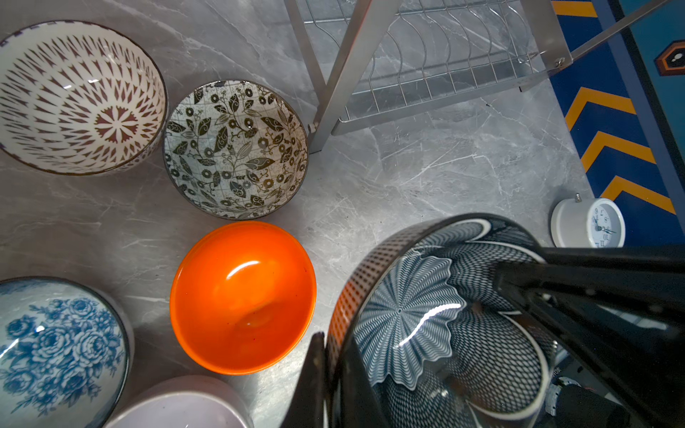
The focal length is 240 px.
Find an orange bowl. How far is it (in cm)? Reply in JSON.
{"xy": [243, 290], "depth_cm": 22.9}
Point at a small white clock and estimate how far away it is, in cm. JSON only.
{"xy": [588, 223], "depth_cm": 33.2}
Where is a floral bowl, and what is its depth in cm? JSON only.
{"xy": [234, 137], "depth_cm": 24.7}
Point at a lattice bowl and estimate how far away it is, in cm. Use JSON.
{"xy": [84, 91], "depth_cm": 21.1}
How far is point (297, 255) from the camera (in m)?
0.213
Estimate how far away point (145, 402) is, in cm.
16.2
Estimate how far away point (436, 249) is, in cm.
12.2
